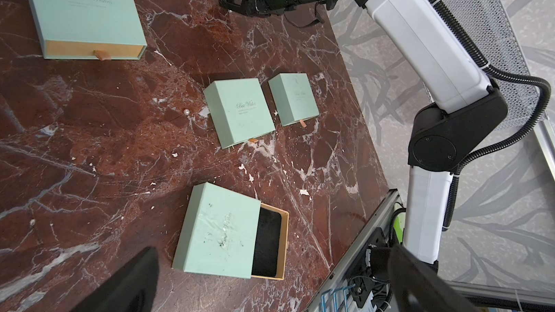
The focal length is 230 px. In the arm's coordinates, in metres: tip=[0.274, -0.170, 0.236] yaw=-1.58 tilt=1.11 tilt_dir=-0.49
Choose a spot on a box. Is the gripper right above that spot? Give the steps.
Box: pixel (241, 117)
Going straight down, the gripper lands at: (128, 251)
Gap right in the image ≈ 0.103 m
Gap up in the image ≈ 0.170 m
Image right, in the arm's axes = (cos(yaw), sin(yaw)) = (cos(-1.58), sin(-1.58)) = (-0.009, -1.000)
Image up, in the arm's axes = (-sin(yaw), cos(yaw)) = (1.000, -0.009)
Move = gap right * image right + gap up * image up = 0.103 * (-0.009, -1.000) + 0.170 * (1.000, -0.009) = (0.169, -0.105) m
New position = tip + move = (0.274, -0.170) + (0.169, -0.105) = (0.443, -0.275) m
Length of the move = sqrt(0.169^2 + (-0.105)^2) = 0.199 m
Lined up (within 0.02 m)? 0.199 >= 0.02, so no
